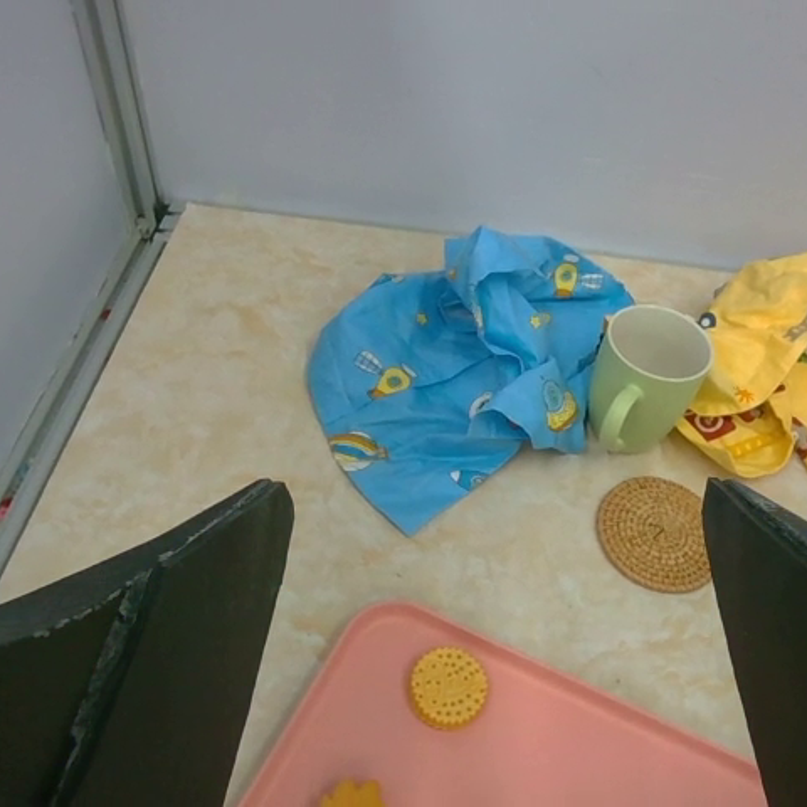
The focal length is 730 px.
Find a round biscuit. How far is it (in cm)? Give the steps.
Location: (448, 686)
Opposite edges: (448, 646), (448, 730)
Span in pixels = 730 − 646 = 84 px
Actual span ≈ 4.9 cm
Depth = focal length × actual span / span in pixels = 730 × 4.9 / 84 = 42.6 cm
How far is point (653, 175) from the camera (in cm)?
73.6
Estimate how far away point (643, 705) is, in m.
0.460
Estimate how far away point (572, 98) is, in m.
0.678
